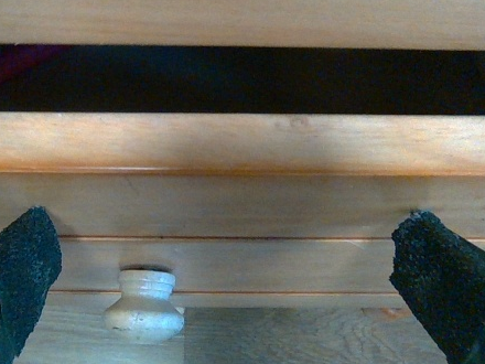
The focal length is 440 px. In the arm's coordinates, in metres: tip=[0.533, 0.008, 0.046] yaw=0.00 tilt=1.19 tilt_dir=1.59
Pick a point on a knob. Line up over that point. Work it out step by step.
Knob: pixel (143, 303)
Where the gripper would land: (214, 221)
Offset right in the picture ≈ -0.018 m
Offset up in the picture ≈ -0.010 m
Picture right, in the arm's axes = (cos(yaw), sin(yaw)) = (cos(0.00), sin(0.00)) = (1.000, 0.000)
Picture up, in the arm's axes = (-sin(yaw), cos(yaw)) = (0.000, 1.000)
Move = offset right × picture right + offset up × picture up = -0.018 × (1.000, 0.000) + (-0.010) × (0.000, 1.000) = (-0.018, -0.010) m
Goal = tip + move = (0.533, 0.008) + (-0.018, -0.010) = (0.515, -0.002) m
Distance to move = √((-0.018)² + (-0.010)²) = 0.021 m
Lined up already (within 0.02 m)? 0.021 ≥ 0.02, so no
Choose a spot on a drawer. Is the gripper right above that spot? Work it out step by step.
Drawer: pixel (180, 142)
Where the gripper would land: (214, 221)
Offset right in the picture ≈ -0.007 m
Offset up in the picture ≈ 0.001 m
Picture right, in the arm's axes = (cos(yaw), sin(yaw)) = (cos(0.00), sin(0.00)) = (1.000, 0.000)
Picture up, in the arm's axes = (-sin(yaw), cos(yaw)) = (0.000, 1.000)
Move = offset right × picture right + offset up × picture up = -0.007 × (1.000, 0.000) + 0.001 × (0.000, 1.000) = (-0.007, 0.001) m
Goal = tip + move = (0.533, 0.008) + (-0.007, 0.001) = (0.526, 0.009) m
Distance to move = √((-0.007)² + 0.001²) = 0.007 m
Lined up (within 0.02 m)? 0.007 < 0.02, so yes
